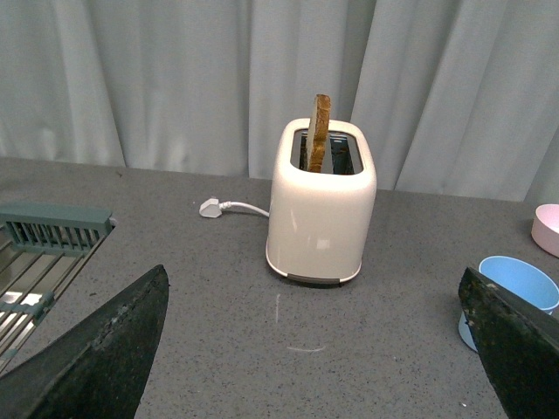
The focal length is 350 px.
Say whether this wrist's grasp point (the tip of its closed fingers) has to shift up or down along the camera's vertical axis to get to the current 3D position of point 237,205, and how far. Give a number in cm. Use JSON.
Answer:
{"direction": "up", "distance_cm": 3.5}

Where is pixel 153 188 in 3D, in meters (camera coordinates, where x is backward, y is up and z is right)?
(-0.686, 0.052, -0.248)

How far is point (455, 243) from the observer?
0.587 meters

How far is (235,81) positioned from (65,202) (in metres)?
0.382

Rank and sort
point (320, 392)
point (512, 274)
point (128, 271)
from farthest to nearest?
point (128, 271), point (512, 274), point (320, 392)

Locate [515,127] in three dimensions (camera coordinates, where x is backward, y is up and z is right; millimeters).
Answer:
(-626, 159, 429)

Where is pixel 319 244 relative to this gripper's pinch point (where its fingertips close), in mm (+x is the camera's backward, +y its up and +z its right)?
(-335, -19, 40)

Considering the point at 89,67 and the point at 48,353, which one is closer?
the point at 48,353

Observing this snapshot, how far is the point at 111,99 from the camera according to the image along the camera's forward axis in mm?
681

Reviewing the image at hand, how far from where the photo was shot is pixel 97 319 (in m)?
0.074

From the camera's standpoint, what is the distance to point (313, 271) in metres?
0.461

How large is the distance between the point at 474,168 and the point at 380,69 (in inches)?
11.07

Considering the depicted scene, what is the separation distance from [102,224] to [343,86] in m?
0.482

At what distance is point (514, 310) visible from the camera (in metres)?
0.078

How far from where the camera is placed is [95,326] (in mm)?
72

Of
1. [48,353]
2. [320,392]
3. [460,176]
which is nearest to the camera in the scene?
[48,353]

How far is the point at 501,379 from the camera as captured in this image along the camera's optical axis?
0.270 feet

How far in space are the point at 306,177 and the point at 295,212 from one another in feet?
0.146

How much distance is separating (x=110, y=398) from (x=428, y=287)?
1.621 feet

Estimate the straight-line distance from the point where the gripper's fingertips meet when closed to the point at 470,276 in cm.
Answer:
4.3

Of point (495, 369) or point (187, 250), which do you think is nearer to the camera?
point (495, 369)

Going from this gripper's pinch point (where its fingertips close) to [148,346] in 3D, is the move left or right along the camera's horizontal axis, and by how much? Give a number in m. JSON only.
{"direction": "left", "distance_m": 0.043}

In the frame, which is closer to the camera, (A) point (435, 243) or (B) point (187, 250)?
(B) point (187, 250)

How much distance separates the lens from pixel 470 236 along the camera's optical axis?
60.4 cm

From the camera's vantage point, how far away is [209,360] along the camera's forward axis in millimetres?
382

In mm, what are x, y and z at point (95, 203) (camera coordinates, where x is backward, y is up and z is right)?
(-632, 20, -335)

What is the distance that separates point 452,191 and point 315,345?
18.98 inches
